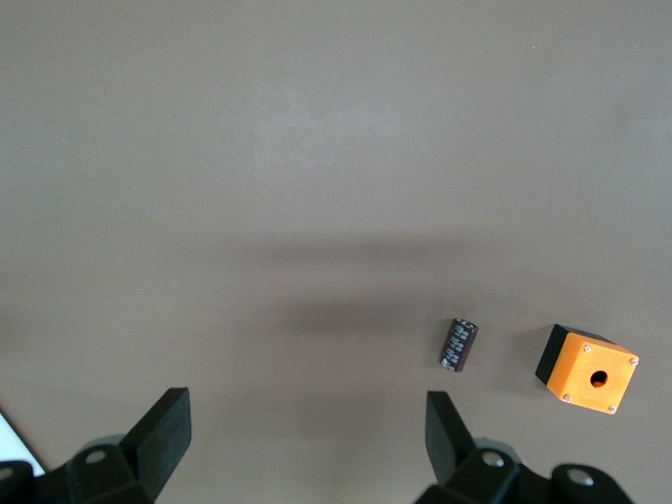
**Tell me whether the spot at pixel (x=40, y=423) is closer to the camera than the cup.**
I can't spot any cup.

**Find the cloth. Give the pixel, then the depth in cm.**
I can't spot any cloth.

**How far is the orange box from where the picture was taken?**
47.0 cm

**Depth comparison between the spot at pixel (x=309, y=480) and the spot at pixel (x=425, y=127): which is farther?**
the spot at pixel (x=309, y=480)

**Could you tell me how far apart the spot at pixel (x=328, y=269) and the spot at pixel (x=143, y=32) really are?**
34.8 cm

